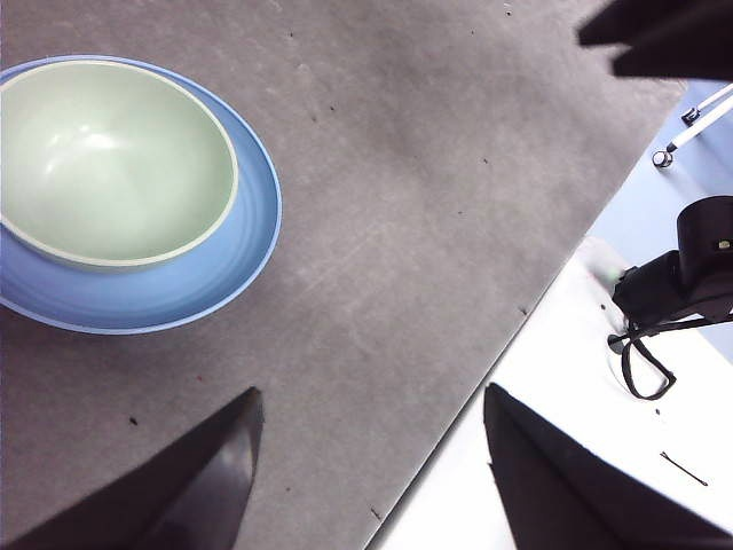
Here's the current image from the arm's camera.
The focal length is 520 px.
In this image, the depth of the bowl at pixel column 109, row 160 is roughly 319 millimetres.
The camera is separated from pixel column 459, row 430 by 389 millimetres.
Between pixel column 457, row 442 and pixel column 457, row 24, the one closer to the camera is pixel column 457, row 442.
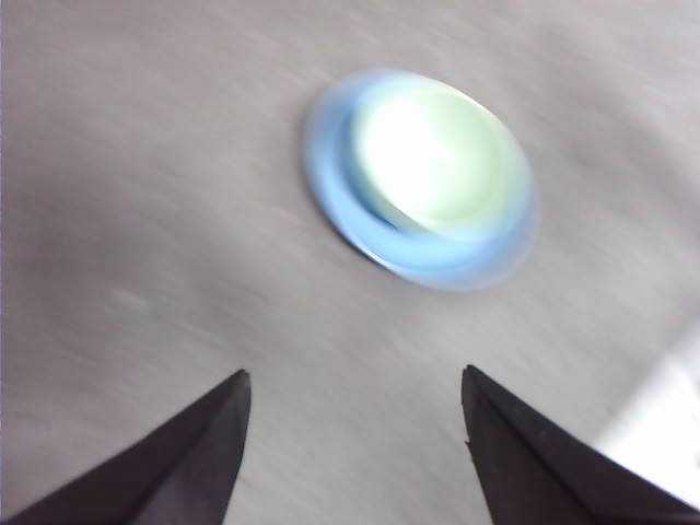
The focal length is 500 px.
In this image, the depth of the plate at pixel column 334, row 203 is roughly 388 millimetres.
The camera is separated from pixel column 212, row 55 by 416 millimetres.
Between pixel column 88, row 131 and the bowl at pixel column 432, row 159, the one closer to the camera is pixel column 88, row 131.
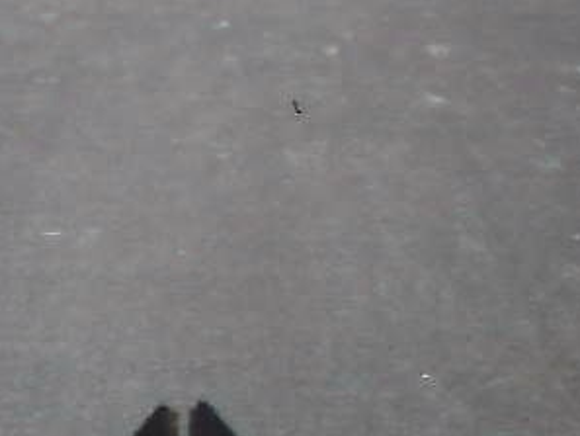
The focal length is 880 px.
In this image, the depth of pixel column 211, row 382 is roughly 297 millimetres.
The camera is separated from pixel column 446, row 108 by 487 millimetres.
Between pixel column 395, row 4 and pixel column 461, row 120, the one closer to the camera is pixel column 461, row 120.
